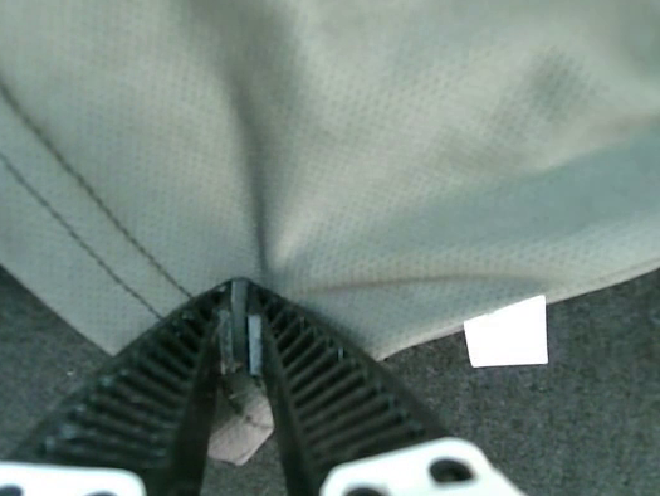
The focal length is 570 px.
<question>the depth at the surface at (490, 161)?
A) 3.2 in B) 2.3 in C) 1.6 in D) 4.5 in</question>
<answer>D</answer>
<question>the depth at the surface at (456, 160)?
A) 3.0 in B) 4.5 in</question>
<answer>B</answer>
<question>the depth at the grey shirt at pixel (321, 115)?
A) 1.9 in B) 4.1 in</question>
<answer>B</answer>
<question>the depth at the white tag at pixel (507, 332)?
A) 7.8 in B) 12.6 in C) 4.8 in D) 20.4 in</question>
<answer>C</answer>
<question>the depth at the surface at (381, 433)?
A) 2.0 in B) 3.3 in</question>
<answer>B</answer>
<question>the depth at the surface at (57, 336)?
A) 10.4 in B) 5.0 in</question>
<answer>B</answer>
